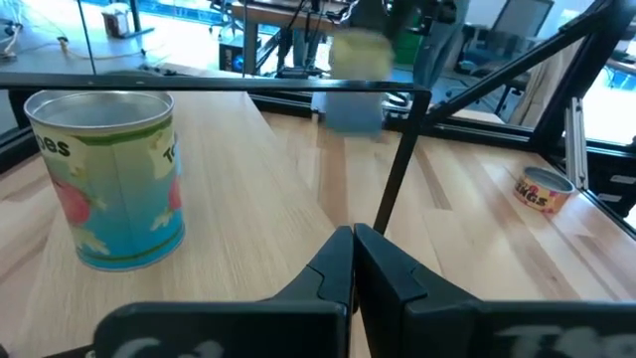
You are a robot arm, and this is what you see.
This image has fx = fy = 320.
Q: At what distance from the camera does the small orange-labelled can @ (542, 189) appear?
[A] 671 mm
[B] 407 mm
[C] 150 mm
[D] 247 mm
A: B
Q: Which one is closer to the lens, the surface at (300, 334) or the surface at (68, 296), in this image?
[A] the surface at (300, 334)
[B] the surface at (68, 296)
A: A
Q: How far from the small orange-labelled can @ (542, 189) is the surface at (308, 312)?
[A] 467 mm
[B] 316 mm
A: A
Q: What depth would a depth sensor at the camera report for the surface at (121, 272)?
[A] 198 mm
[B] 357 mm
[C] 644 mm
[D] 1162 mm
A: A
Q: I'd like the distance from the camera to the surface at (64, 42).
[A] 2973 mm
[B] 4712 mm
[C] 1876 mm
A: A
Q: Between the surface at (308, 312) and the surface at (170, 142), which is further from where the shot was taken?
[A] the surface at (170, 142)
[B] the surface at (308, 312)
A: A
Q: Depth reading at the surface at (97, 46)?
[A] 383 mm
[B] 765 mm
[C] 1527 mm
[D] 3047 mm
A: D
